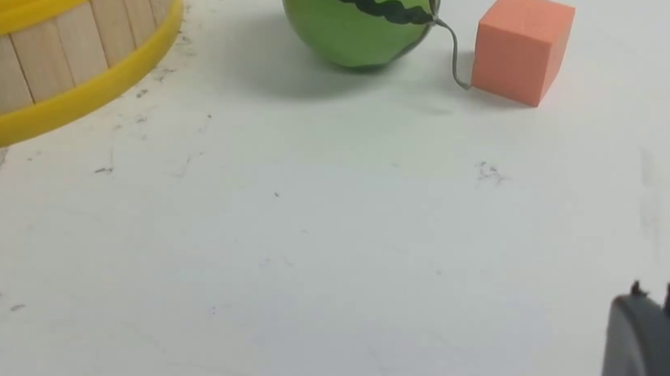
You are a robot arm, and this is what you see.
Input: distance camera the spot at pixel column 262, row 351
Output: Roughly 24.5 cm.
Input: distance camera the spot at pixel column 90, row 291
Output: Roughly 26.5 cm.
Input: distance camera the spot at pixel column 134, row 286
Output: Roughly 26.6 cm.
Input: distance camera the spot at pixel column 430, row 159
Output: Roughly 31.4 cm.
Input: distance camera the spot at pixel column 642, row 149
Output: Roughly 31.7 cm.
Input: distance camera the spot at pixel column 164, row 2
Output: Roughly 36.3 cm.
